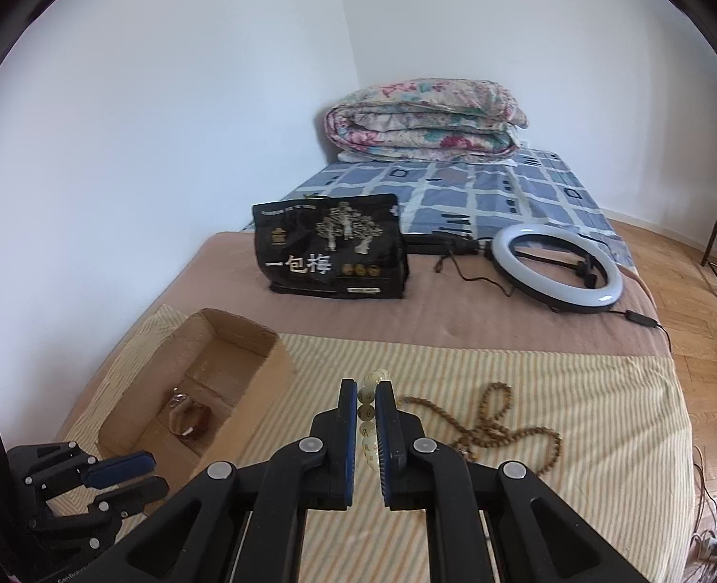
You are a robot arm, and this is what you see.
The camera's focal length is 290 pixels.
What's the distance to pixel (x=332, y=100) from the camera position?
1093 millimeters.
I'm wondering how far the folded quilt near (x=425, y=123) is from pixel (x=393, y=415).
1073 millimeters.
Estimate how far from the lens the folded quilt near (x=425, y=123) is.
915 millimeters.
